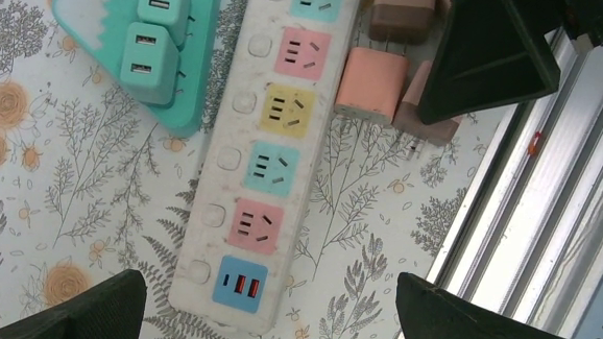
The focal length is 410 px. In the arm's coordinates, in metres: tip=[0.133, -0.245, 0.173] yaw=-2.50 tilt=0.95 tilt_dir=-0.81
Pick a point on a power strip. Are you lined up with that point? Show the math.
Power strip: at (280, 134)
Where the gripper would land, going straight down: (306, 267)
Gap right in the image: about -0.016 m
Gap up in the image: about 0.094 m
Image right, in the arm's axes = (cos(yaw), sin(yaw)) = (cos(-2.50), sin(-2.50)) = (-0.801, -0.598)
Image up, in the arm's axes = (-sin(yaw), cos(yaw)) = (0.598, -0.801)
Move = gap right * image right + gap up * image up = -0.016 * (-0.801, -0.598) + 0.094 * (0.598, -0.801) = (0.069, -0.066) m
New position = tip + move = (0.133, -0.245) + (0.069, -0.066) = (0.202, -0.311) m
Distance to move = sqrt(0.069^2 + (-0.066)^2) = 0.095 m
Lined up (within 0.02 m)? 0.095 >= 0.02, so no
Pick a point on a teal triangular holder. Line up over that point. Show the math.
Teal triangular holder: at (81, 8)
Where the gripper would land, going straight down: (306, 267)
Gap right in the image: about -0.158 m
Gap up in the image: about 0.188 m
Image right, in the arm's axes = (cos(yaw), sin(yaw)) = (cos(-2.50), sin(-2.50)) = (-0.801, -0.598)
Image up, in the arm's axes = (-sin(yaw), cos(yaw)) = (0.598, -0.801)
Move = gap right * image right + gap up * image up = -0.158 * (-0.801, -0.598) + 0.188 * (0.598, -0.801) = (0.239, -0.056) m
New position = tip + move = (0.133, -0.245) + (0.239, -0.056) = (0.372, -0.301) m
Distance to move = sqrt(0.239^2 + (-0.056)^2) = 0.245 m
Lined up before the move (within 0.02 m)? 0.245 >= 0.02, so no
